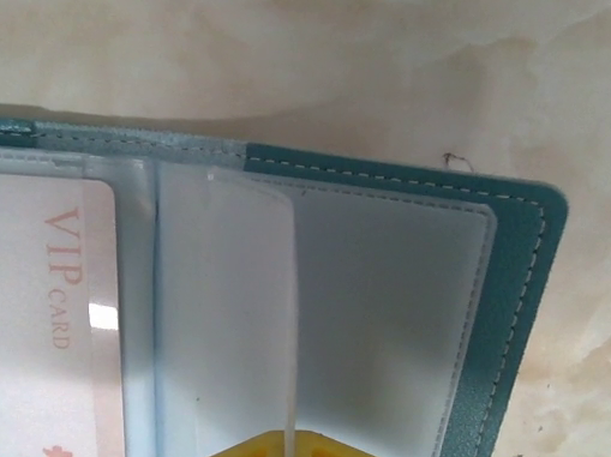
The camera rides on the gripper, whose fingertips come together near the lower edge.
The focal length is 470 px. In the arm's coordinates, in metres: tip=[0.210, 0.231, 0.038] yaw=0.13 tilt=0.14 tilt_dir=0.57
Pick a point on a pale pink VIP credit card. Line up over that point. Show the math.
Pale pink VIP credit card: at (12, 343)
Where the gripper would land: (283, 413)
Offset right in the picture ≈ -0.058 m
Offset up in the picture ≈ 0.017 m
Picture right, in the arm's axes = (cos(yaw), sin(yaw)) = (cos(0.13), sin(0.13)) = (0.992, 0.130)
Picture up, in the arm's axes = (-sin(yaw), cos(yaw)) = (-0.130, 0.992)
Move = offset right · picture right + offset up · picture up = -0.058 · (0.992, 0.130) + 0.017 · (-0.130, 0.992) = (-0.060, 0.009) m
Goal = tip + move = (0.210, 0.231) + (-0.060, 0.009) = (0.150, 0.240) m
Length of the move = √((-0.060)² + 0.009²) = 0.061 m
Lined up to begin with (within 0.02 m)? 0.061 ≥ 0.02, so no
